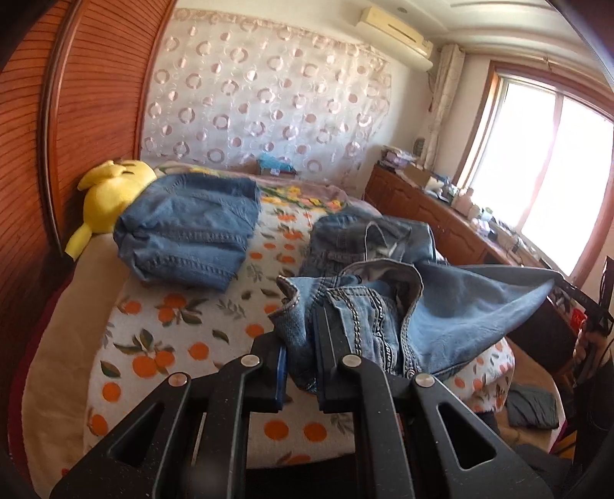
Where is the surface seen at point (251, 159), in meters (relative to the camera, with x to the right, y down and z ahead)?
(-0.430, -0.880, 1.930)

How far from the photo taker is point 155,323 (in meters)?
0.200

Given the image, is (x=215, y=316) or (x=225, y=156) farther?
(x=225, y=156)

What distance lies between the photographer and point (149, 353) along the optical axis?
17.4cm

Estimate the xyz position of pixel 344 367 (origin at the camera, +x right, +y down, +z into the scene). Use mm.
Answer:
(15, 36, 73)

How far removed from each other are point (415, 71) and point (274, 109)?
1559 millimetres

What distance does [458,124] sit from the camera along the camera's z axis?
1.599 metres

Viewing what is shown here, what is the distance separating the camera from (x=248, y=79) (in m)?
1.499

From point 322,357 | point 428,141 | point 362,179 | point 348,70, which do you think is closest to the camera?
point 322,357

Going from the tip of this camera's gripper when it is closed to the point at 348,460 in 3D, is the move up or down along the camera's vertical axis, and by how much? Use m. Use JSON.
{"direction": "down", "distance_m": 0.133}

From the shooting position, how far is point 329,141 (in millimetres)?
1992

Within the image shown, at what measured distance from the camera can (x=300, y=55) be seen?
4.774 ft

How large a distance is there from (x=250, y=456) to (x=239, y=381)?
0.423ft

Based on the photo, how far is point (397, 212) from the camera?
6.424 ft

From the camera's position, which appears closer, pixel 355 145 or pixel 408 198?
pixel 408 198

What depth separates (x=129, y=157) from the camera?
0.829 meters

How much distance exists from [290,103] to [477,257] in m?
1.872

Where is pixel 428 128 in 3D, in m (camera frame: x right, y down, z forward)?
(1.292, -1.324, 1.875)

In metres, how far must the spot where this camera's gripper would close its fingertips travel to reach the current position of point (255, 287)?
0.168

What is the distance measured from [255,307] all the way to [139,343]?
0.134 m

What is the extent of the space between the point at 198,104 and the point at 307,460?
2153 millimetres

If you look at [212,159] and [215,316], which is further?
[212,159]

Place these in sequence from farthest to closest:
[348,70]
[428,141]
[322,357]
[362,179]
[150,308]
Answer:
[362,179] → [428,141] → [348,70] → [150,308] → [322,357]

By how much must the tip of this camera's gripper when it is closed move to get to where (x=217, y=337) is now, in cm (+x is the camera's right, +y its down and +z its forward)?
(-8.1, 4.3, 8.4)

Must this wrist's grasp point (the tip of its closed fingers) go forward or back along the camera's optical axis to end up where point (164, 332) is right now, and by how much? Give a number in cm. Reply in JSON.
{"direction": "forward", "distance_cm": 6.6}

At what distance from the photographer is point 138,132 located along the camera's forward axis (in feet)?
2.731

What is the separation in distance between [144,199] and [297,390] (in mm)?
287
